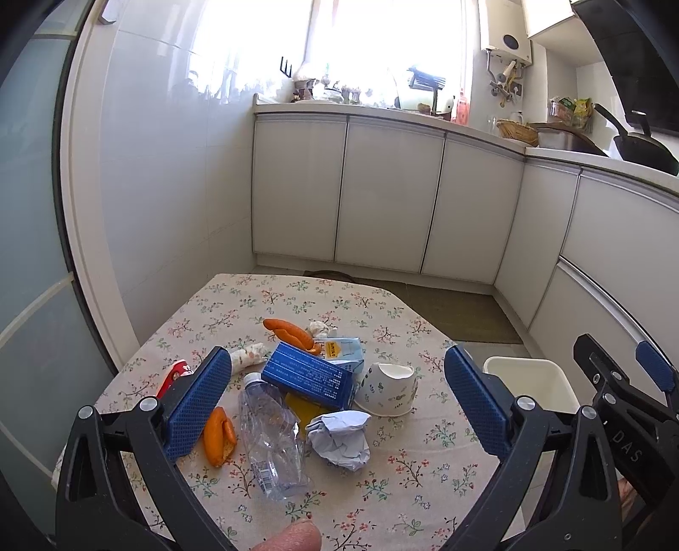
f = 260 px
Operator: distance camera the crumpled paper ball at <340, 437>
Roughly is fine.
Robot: 263 mm
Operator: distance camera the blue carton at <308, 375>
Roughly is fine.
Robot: 306 mm
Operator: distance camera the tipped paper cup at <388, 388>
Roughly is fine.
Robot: 305 mm
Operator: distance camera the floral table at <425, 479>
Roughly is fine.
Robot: 236 mm
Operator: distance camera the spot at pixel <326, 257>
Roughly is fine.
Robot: 1189 mm
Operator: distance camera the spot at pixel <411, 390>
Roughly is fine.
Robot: 311 mm
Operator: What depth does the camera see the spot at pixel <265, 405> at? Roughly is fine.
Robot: 290 mm
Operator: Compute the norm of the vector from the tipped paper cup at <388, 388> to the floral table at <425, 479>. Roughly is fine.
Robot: 135 mm
